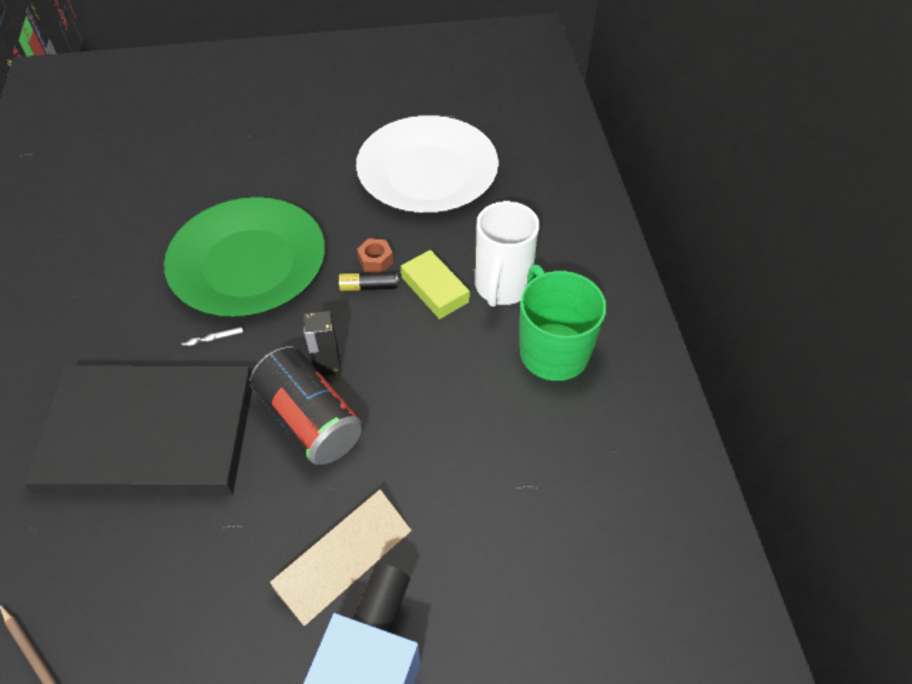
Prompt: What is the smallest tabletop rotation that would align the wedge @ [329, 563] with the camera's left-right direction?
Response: Approx. 44°

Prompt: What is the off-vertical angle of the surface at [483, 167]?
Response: Approx. 63°

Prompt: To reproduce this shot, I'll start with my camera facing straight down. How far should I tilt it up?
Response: Approx. 36°

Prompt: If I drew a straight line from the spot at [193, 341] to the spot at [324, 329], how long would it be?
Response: Approx. 0.19 m

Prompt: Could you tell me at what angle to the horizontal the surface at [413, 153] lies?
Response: Approx. 2°

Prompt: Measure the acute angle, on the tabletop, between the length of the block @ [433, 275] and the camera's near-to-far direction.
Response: Approx. 36°

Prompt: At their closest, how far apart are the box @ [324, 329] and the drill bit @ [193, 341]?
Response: Approx. 0.09 m

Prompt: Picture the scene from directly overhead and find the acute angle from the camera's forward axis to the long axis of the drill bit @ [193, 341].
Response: Approx. 72°

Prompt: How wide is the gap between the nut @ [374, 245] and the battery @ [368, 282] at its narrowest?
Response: Approx. 0.01 m

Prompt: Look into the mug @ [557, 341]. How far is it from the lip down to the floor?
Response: Approx. 0.09 m

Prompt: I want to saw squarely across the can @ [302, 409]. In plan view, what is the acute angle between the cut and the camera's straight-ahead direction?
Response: Approx. 50°

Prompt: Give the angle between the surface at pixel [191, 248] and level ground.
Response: Approx. 23°

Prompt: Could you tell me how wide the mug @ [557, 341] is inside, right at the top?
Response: Approx. 0.09 m

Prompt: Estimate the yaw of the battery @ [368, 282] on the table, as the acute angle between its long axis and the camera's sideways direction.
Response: Approx. 3°

